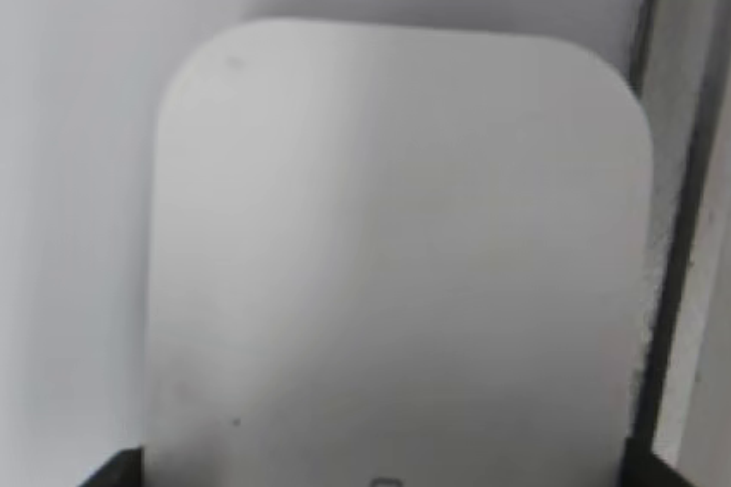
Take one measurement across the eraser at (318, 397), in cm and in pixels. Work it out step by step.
Physical span ≈ 6.0 cm
Edge pixels: (149, 390), (629, 410)
Span in the image = √((629 − 149)² + (410 − 390)²) = 480 px
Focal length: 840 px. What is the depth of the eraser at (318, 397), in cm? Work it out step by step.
Distance = focal length × physical span ÷ span in the image = 840 × 6.0 ÷ 480 = 10.5 cm
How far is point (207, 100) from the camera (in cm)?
10.2
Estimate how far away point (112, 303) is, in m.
0.152
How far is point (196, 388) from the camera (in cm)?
10.4
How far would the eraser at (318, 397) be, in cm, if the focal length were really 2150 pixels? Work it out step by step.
Distance = focal length × physical span ÷ span in the image = 2150 × 6.0 ÷ 480 = 26.9 cm
